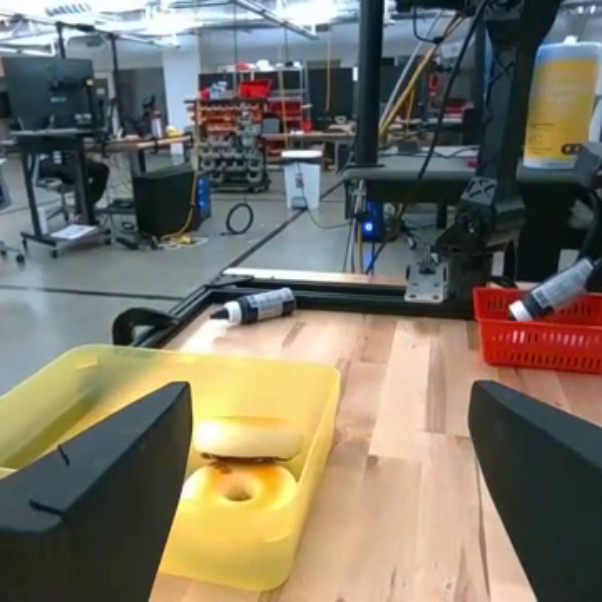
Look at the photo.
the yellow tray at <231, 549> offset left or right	1.7 inches to the left
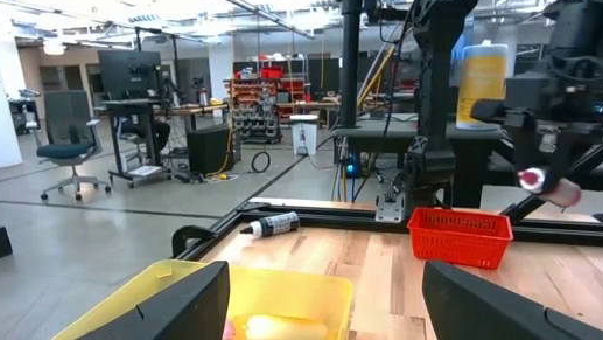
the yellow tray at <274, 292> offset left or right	1.4 inches to the left
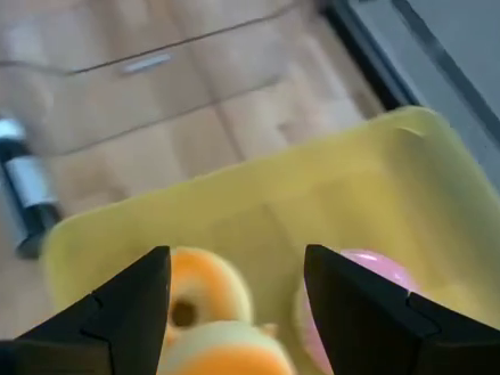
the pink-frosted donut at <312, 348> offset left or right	2.1 inches to the right
